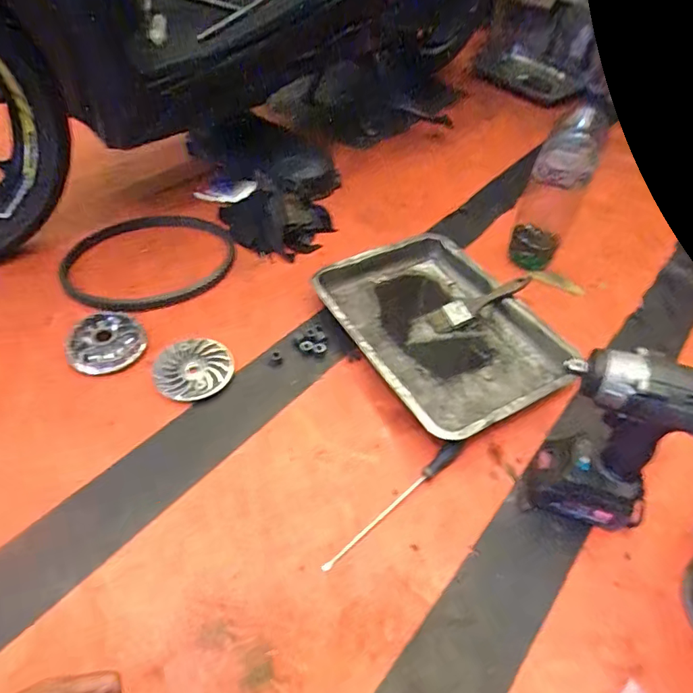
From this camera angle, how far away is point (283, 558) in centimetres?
57.0

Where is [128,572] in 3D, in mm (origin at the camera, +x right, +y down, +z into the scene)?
(-240, 249, 539)

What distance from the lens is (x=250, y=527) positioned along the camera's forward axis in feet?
1.93

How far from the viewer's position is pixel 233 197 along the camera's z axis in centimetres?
102.1

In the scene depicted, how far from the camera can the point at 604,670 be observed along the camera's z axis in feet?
1.69

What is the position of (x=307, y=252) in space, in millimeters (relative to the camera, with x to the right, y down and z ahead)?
(-76, -184, 960)

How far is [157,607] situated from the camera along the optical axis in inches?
20.59

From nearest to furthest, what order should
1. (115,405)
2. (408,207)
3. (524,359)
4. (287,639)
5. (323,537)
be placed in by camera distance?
(287,639) → (323,537) → (115,405) → (524,359) → (408,207)

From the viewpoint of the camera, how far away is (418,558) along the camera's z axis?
580 mm

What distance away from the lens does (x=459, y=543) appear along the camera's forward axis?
0.59 metres

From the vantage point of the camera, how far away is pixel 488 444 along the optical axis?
68.2 centimetres

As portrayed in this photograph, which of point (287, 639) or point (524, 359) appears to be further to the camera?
point (524, 359)

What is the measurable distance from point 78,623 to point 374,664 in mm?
308

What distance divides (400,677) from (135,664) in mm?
267

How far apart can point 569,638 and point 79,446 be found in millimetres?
638

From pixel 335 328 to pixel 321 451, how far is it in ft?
0.70

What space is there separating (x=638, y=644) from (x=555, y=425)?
11.47 inches

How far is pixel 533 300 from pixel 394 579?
568 millimetres

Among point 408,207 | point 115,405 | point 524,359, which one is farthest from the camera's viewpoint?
point 408,207

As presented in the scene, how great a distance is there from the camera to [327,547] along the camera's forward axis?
1.911 feet

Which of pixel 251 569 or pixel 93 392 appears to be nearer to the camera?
pixel 251 569

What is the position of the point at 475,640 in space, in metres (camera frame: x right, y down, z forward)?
(0.137, 0.312, 0.519)

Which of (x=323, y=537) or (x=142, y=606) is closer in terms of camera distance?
(x=142, y=606)
